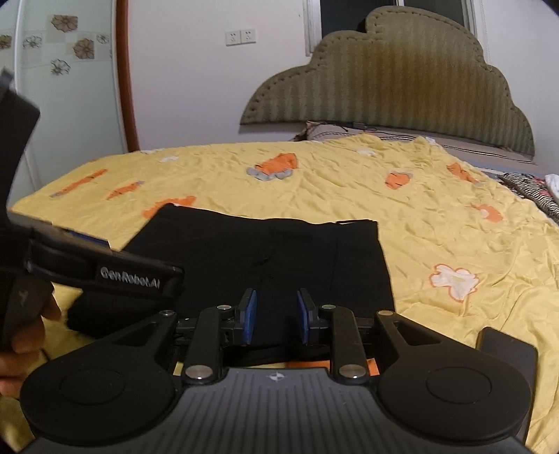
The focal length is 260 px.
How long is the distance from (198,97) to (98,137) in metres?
0.66

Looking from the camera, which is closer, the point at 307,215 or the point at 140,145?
the point at 307,215

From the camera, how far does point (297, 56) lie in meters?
1.25

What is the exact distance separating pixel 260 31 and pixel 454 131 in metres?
1.35

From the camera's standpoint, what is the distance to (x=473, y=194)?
48.0cm

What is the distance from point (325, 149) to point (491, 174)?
69.2 centimetres

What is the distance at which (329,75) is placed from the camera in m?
1.25

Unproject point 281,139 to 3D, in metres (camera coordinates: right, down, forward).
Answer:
(0.019, -0.574, 1.501)

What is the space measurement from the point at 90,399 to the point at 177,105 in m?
1.73

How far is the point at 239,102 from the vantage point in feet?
4.61

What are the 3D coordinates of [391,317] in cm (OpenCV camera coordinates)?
(4.2, 3.0, 8.7)

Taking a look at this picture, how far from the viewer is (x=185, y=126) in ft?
4.89

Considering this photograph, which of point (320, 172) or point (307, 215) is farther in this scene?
point (320, 172)

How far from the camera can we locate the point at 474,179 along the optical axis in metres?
0.58

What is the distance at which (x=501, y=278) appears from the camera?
0.23m

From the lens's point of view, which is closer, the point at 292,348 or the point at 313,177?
the point at 292,348

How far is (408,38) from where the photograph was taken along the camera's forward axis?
1058 millimetres

